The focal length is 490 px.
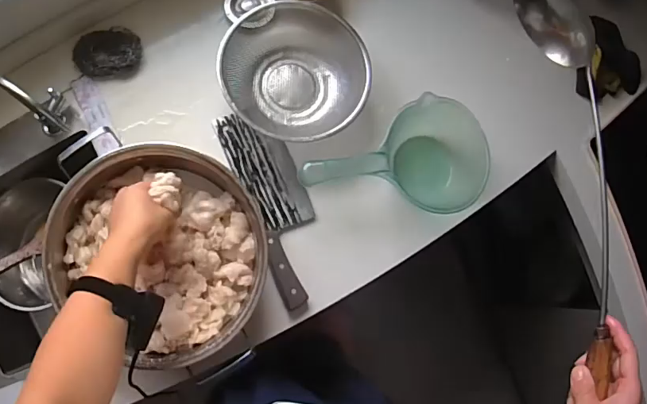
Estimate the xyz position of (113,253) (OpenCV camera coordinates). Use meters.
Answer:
(-0.224, 0.058, 0.493)

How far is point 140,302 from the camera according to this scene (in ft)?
1.643

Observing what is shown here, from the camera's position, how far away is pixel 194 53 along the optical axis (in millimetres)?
743

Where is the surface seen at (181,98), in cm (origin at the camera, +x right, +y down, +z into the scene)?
(-21.9, -16.3, 73.4)

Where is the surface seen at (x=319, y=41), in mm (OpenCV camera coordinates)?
(1, -254, 760)

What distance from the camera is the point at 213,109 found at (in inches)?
29.00

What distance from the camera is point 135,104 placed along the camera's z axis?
2.362 feet

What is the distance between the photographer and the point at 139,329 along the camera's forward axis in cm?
50.6

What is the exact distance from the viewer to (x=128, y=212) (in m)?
0.548

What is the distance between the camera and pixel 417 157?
76.7cm

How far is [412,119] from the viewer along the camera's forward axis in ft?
2.382

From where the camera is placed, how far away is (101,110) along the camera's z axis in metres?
0.709
